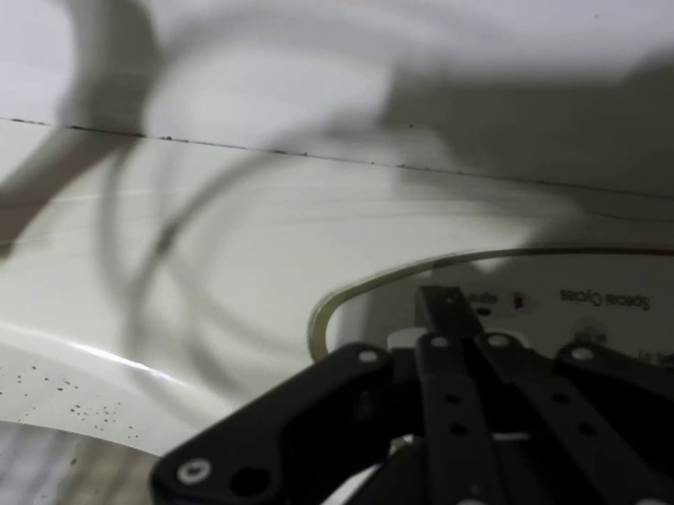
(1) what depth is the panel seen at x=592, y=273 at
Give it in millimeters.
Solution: 217 mm
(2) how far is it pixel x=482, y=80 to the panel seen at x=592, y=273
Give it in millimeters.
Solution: 97 mm
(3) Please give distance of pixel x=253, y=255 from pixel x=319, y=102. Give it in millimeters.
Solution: 63 mm
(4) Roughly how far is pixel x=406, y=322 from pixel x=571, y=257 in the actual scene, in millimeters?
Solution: 79 mm
